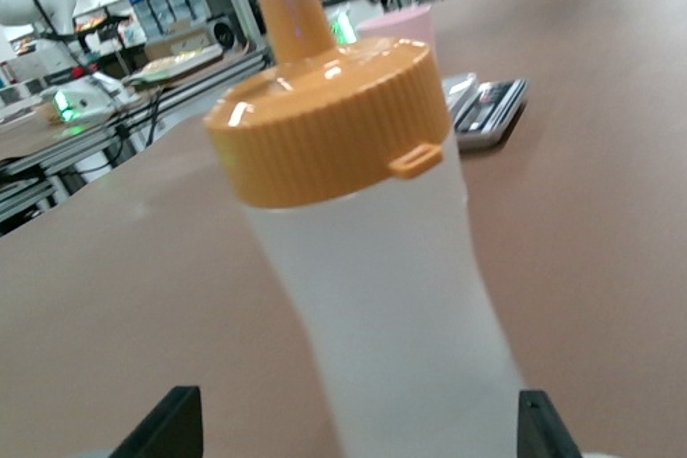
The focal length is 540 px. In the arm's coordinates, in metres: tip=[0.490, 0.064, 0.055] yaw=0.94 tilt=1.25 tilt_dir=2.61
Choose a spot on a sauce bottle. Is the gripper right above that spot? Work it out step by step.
Sauce bottle: pixel (397, 327)
Spot straight below the gripper: (364, 400)
Offset right in the picture ≈ 0.022 m
Offset up in the picture ≈ -0.016 m, ignoring height (the point only appears above the landing spot because of the viewpoint)
Picture right, in the arm's axes = (cos(yaw), sin(yaw)) = (cos(0.94), sin(0.94)) = (0.590, 0.808)
Picture up, in the arm's axes = (-sin(yaw), cos(yaw)) = (-0.808, 0.590)
Move = offset right × picture right + offset up × picture up = 0.022 × (0.590, 0.808) + (-0.016) × (-0.808, 0.590) = (0.026, 0.008) m
Goal = tip + move = (0.490, 0.064) + (0.026, 0.008) = (0.516, 0.072) m
Length of the move = √(0.026² + 0.008²) = 0.027 m
Lined up (within 0.02 m)? 0.027 ≥ 0.02, so no
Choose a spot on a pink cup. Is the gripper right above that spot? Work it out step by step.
Pink cup: pixel (405, 18)
Spot straight below the gripper: (364, 400)
Offset right in the picture ≈ 0.041 m
Offset up in the picture ≈ 0.402 m
Picture right, in the arm's axes = (cos(yaw), sin(yaw)) = (cos(0.94), sin(0.94)) = (0.590, 0.808)
Picture up, in the arm's axes = (-sin(yaw), cos(yaw)) = (-0.808, 0.590)
Move = offset right × picture right + offset up × picture up = 0.041 × (0.590, 0.808) + 0.402 × (-0.808, 0.590) = (-0.301, 0.270) m
Goal = tip + move = (0.490, 0.064) + (-0.301, 0.270) = (0.189, 0.334) m
Length of the move = √((-0.301)² + 0.270²) = 0.404 m
Lined up (within 0.02 m)? 0.404 ≥ 0.02, so no
